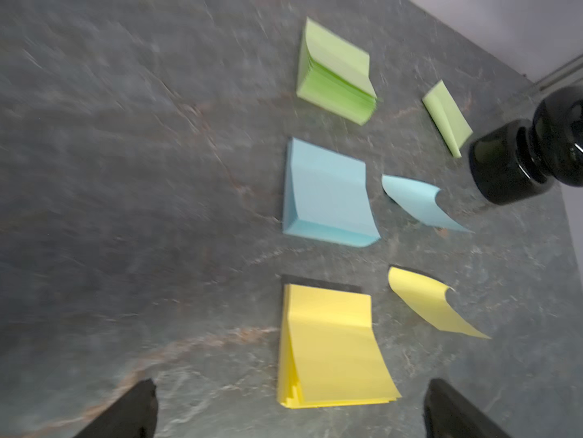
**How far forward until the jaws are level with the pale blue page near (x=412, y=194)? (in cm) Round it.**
roughly 22 centimetres

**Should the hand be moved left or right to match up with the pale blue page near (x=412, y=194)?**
right

